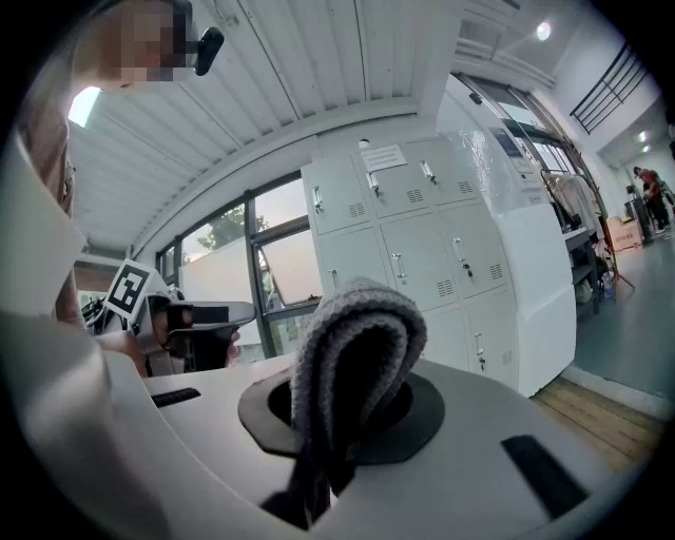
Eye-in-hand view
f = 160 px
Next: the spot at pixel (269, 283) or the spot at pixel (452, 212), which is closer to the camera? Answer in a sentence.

Out of the spot at pixel (269, 283) and the spot at pixel (452, 212), closest to the camera is the spot at pixel (452, 212).

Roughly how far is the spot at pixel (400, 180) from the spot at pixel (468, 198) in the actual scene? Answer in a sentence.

The 3D distance between the spot at pixel (400, 180) and the spot at pixel (468, 198) comes to 36.2 centimetres.

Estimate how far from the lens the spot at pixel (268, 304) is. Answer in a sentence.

The distance from the camera to the spot at pixel (268, 304) comes out to 154.1 centimetres.

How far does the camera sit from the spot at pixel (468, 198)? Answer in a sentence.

In camera coordinates, the spot at pixel (468, 198) has a depth of 63.6 centimetres.

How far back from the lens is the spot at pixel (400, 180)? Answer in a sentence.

The camera sees the spot at pixel (400, 180) at a depth of 70.9 centimetres.

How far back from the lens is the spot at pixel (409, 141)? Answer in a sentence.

The distance from the camera to the spot at pixel (409, 141) is 72.8 centimetres.

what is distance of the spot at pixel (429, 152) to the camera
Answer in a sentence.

The camera sees the spot at pixel (429, 152) at a depth of 70.0 centimetres.

